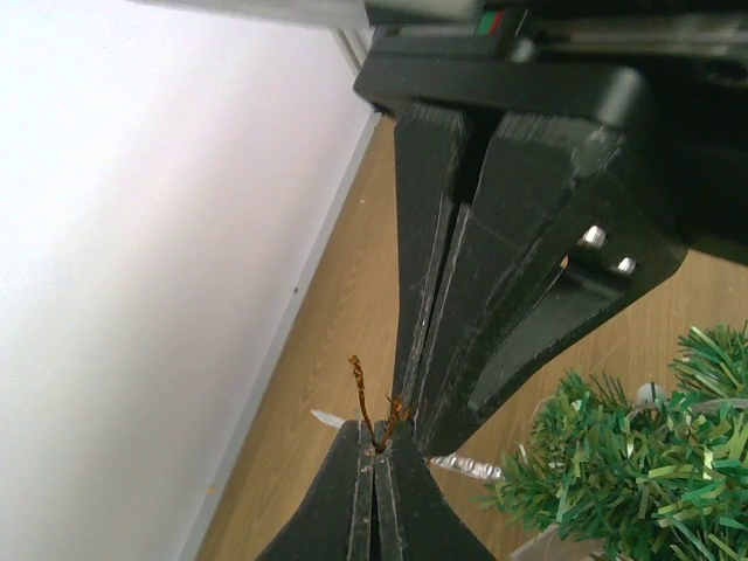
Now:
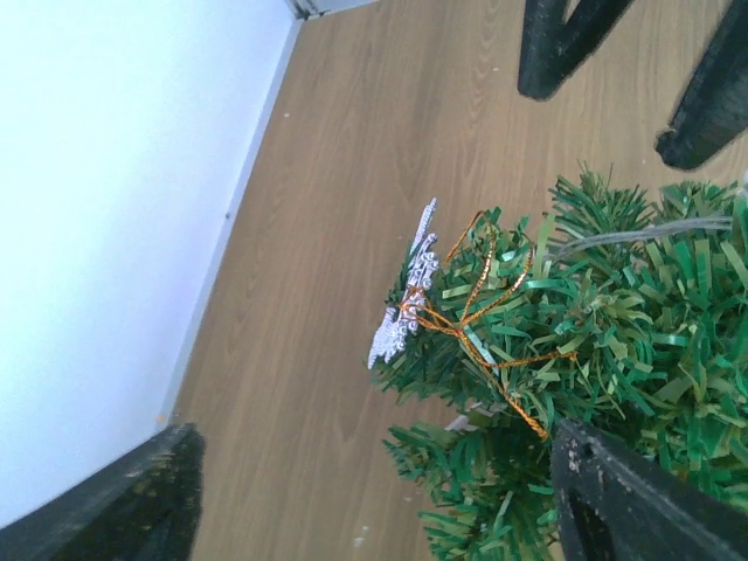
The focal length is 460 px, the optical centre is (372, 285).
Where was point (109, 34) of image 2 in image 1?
[222, 124]
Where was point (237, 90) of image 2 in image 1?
[318, 175]
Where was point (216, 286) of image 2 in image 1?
[282, 361]
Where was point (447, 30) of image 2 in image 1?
hidden
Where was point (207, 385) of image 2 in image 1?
[265, 462]
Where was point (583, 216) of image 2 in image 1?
[720, 369]
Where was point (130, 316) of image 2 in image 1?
[199, 383]
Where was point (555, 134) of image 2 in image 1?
hidden
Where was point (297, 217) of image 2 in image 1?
[369, 302]
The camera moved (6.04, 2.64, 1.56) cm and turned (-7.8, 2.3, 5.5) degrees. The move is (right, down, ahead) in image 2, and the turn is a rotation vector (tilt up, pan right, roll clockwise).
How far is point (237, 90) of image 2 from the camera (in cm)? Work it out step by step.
Same point in image 1: (318, 175)
Lens distortion: small
Corrected for the turn = (318, 175) rotated by (7.8, -2.3, -5.5) degrees = (283, 112)
Parallax in x = 283 - 237 = 46 px
Pixels from centre = 283 - 372 = -89 px
Depth = (focal length · move right - pixels from centre · move ahead) / parallax = (460 · 6.04 - (-89) · 1.56) / 46 = (2778.4 - (-138.84)) / 46 = 2917.24 / 46 = 63.4 cm
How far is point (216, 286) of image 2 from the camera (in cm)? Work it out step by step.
Same point in image 1: (282, 361)
Lens distortion: small
Corrected for the turn = (282, 361) rotated by (7.8, -2.3, -5.5) degrees = (269, 307)
Parallax in x = 269 - 216 = 53 px
Pixels from centre = 269 - 372 = -103 px
Depth = (focal length · move right - pixels from centre · move ahead) / parallax = (460 · 6.04 - (-103) · 1.56) / 53 = (2778.4 - (-160.68)) / 53 = 2939.08 / 53 = 55.5 cm
